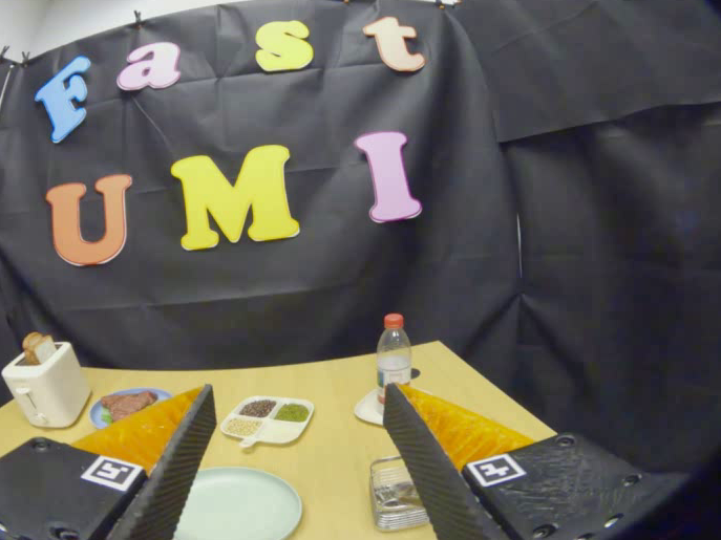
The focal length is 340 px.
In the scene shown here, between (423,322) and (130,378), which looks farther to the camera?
(423,322)

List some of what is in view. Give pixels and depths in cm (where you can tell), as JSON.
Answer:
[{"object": "water bottle", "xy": [394, 353]}, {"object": "white toaster", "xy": [46, 383], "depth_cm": 37.2}, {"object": "pale green plate", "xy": [237, 509]}, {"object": "small wire cutlery holder", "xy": [397, 495]}, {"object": "white saucer", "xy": [368, 409], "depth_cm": 60.7}]

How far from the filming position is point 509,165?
1047mm

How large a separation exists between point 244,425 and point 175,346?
1.579 ft

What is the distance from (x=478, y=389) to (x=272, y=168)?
2.779 feet

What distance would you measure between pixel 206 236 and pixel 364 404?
0.661 metres

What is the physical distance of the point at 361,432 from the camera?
540mm

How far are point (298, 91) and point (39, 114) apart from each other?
0.913 m

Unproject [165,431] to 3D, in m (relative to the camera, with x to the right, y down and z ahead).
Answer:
(-0.065, 0.068, 0.091)

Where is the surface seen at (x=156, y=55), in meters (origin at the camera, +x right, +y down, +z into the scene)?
(-0.613, -0.776, 0.703)

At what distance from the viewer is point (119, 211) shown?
0.775m

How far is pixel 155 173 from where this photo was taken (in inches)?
31.47

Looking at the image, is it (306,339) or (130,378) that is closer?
(130,378)

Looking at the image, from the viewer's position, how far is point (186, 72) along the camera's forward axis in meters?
0.758

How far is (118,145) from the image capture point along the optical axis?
2.411 ft

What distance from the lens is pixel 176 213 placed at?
0.842m

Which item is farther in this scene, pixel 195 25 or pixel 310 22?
pixel 310 22

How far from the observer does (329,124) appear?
943 mm
